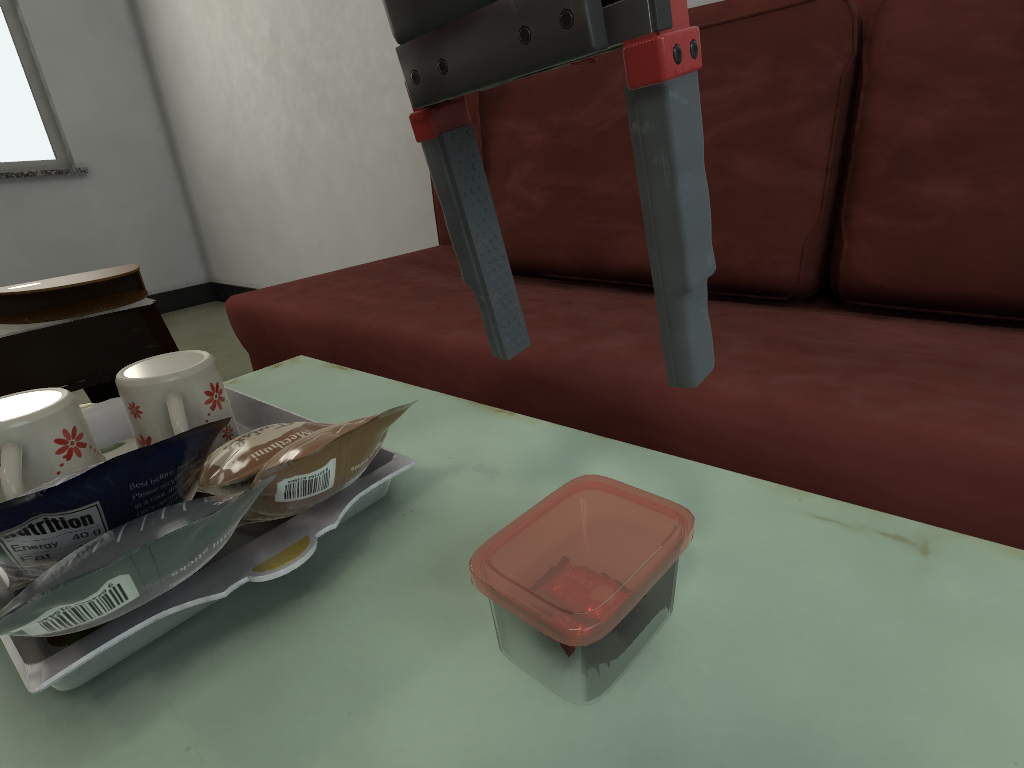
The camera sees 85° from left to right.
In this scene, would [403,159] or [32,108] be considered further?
[32,108]

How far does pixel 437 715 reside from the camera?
9.83 inches

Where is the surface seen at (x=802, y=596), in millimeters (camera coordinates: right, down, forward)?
(153, 112, 296)

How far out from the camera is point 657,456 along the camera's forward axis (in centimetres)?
43.8

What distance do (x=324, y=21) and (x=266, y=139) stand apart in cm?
55.7

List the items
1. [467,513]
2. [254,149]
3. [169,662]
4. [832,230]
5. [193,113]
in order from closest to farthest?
[169,662] < [467,513] < [832,230] < [254,149] < [193,113]

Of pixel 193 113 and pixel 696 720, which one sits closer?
pixel 696 720

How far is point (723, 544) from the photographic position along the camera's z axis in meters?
0.338

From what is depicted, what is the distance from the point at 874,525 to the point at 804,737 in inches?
6.49

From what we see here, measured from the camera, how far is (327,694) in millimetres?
264

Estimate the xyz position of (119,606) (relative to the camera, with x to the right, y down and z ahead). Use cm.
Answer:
(-18.1, 10.3, 25.9)

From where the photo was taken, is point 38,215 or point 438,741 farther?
point 38,215

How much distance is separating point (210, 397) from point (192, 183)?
259.0cm

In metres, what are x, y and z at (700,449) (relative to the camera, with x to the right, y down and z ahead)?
(0.185, 0.064, 0.551)

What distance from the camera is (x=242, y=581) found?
29.4cm

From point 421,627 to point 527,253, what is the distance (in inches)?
36.79

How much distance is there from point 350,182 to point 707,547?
1836 mm

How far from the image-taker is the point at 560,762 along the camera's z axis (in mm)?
226

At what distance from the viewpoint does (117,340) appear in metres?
0.632

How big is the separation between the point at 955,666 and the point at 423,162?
1650 millimetres

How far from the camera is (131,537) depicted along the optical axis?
252 mm

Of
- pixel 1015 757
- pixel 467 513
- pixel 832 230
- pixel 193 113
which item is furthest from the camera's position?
pixel 193 113

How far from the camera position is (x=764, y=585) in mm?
305
